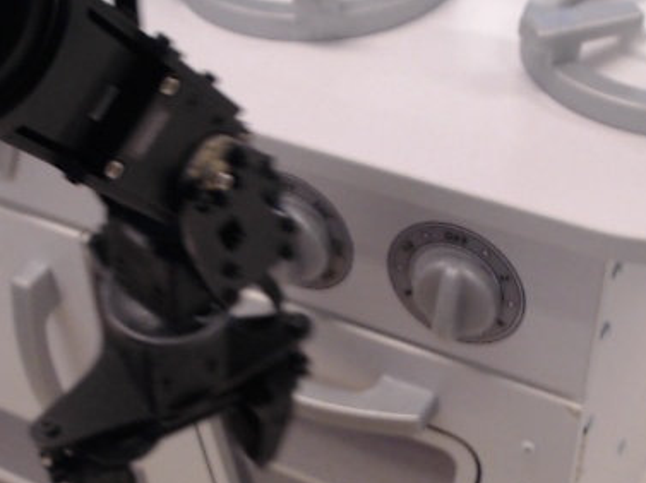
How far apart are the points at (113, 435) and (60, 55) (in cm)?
19.0
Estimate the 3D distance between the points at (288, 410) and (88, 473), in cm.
7.7
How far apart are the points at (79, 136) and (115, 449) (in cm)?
15.2
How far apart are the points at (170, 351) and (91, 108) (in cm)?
9.9
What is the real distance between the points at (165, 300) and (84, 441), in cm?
7.5
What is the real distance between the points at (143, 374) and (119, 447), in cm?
3.7
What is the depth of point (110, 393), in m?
0.349
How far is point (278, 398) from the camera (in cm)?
37.4
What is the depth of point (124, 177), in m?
0.237
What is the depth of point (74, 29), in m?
0.207
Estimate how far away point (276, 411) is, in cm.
38.1
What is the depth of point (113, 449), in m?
0.358
